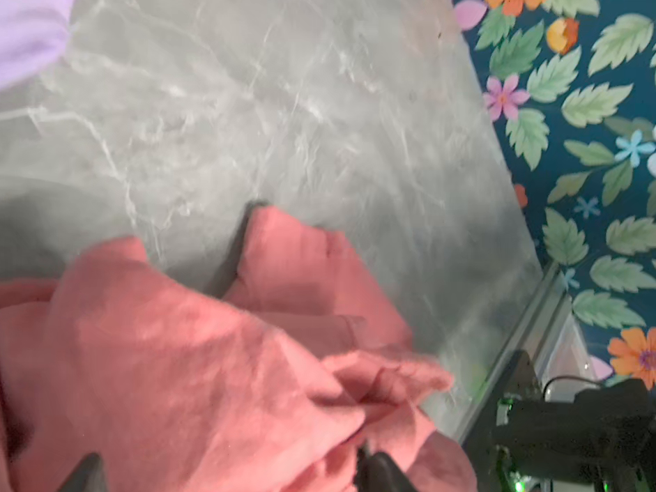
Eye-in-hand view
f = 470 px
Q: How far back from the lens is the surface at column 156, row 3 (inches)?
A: approx. 10 inches
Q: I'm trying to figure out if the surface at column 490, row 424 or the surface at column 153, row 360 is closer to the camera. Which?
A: the surface at column 153, row 360
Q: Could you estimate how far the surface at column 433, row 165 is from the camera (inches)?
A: approx. 20 inches
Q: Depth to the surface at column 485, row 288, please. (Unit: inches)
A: approx. 21 inches
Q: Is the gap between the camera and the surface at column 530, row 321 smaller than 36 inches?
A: yes
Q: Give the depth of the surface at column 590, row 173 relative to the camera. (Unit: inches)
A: approx. 27 inches
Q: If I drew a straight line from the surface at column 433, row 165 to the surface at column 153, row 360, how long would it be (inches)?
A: approx. 16 inches
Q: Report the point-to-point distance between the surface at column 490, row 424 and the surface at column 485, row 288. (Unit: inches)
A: approx. 5 inches
